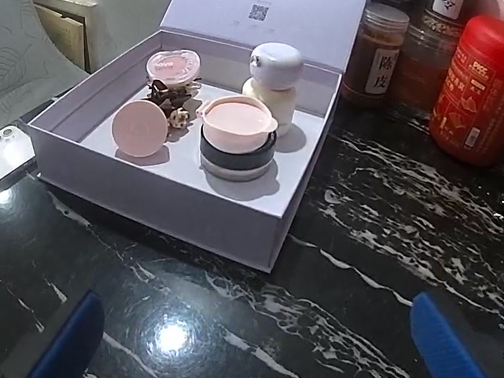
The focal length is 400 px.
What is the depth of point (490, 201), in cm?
38.1
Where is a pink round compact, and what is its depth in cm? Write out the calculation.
Position in the image: (137, 128)
Edges: (118, 110), (160, 147)
Apparent span = √((160 − 118)² + (147 − 110)²) = 56 px
Real span ≈ 5.1 cm
Distance from the camera = focal length × real span / apparent span = 400 × 5.1 / 56 = 36.4 cm
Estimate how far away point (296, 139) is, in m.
0.411
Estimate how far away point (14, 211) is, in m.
0.302
